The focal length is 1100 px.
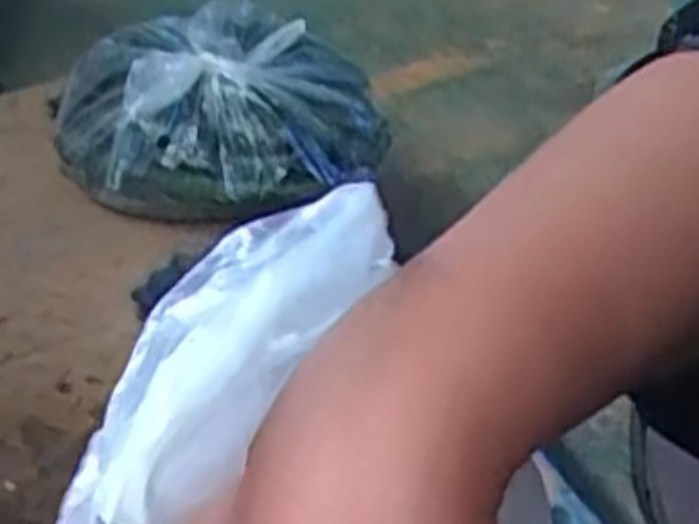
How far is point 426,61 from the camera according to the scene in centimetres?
163.2

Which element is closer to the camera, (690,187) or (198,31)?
(690,187)

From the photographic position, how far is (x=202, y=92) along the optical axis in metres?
1.048

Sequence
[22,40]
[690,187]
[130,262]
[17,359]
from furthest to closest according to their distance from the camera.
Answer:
[22,40]
[130,262]
[17,359]
[690,187]

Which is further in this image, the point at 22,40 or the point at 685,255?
the point at 22,40

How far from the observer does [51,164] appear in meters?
1.170

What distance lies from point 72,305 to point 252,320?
2.924 feet

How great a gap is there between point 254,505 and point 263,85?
859mm

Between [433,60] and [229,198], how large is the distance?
2.204 feet

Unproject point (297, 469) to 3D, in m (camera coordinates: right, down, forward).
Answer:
(-0.010, 0.041, 0.219)

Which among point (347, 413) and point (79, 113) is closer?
point (347, 413)

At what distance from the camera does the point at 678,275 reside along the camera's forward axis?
284 millimetres

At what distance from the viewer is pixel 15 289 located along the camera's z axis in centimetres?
107.9

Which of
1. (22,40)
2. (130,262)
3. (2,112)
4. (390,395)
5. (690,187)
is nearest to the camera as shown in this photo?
(390,395)

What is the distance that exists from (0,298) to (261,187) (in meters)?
0.278

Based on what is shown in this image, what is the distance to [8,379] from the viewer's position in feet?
3.227

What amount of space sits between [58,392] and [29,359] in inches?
2.04

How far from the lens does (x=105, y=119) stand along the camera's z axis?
1.147 metres

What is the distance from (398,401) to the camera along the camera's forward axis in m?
0.218

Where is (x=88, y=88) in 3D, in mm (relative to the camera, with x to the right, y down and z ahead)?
(-283, -188, 1194)

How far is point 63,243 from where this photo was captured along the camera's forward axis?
3.692ft

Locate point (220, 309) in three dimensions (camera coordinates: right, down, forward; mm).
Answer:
(-27, 10, 227)

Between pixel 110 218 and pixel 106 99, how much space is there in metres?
0.128
